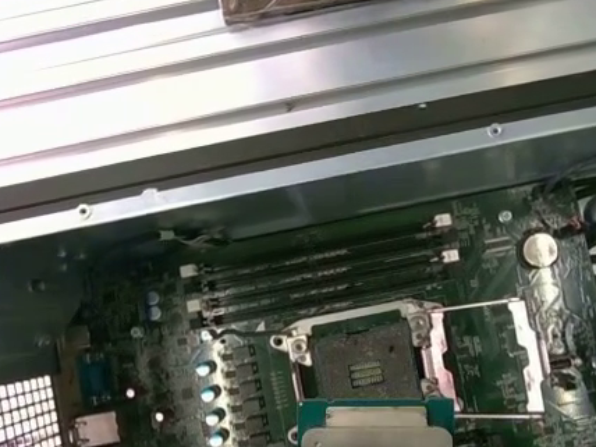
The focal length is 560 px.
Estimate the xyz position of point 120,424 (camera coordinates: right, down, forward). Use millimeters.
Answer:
(-97, 110, 302)

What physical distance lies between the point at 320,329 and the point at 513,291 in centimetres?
11.5

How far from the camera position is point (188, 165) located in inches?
7.38

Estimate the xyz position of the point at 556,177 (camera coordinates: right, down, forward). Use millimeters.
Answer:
(147, -26, 307)

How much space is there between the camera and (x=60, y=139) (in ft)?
1.250

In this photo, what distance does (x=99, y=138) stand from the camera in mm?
379

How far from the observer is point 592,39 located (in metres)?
0.348

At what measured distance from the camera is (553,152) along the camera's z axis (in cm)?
25.5

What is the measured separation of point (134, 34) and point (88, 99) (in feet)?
0.176

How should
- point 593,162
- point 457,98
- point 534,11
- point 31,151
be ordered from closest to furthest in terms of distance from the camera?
point 457,98
point 593,162
point 534,11
point 31,151

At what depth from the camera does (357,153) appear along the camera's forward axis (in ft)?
0.598

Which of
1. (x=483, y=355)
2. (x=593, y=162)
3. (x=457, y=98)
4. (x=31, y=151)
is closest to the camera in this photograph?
(x=457, y=98)

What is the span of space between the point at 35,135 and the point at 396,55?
0.243 meters

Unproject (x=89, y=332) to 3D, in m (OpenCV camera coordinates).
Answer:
(-0.115, 0.060, 0.312)

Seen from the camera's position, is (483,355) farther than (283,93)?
No

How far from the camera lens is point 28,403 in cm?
27.3

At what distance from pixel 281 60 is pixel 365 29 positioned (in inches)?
2.30

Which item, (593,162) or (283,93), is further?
(283,93)

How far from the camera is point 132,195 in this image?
0.618ft

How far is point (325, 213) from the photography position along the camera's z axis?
0.310m

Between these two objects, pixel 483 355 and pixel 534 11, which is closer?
pixel 483 355

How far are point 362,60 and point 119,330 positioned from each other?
0.228 metres

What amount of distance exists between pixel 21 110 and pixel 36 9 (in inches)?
2.80
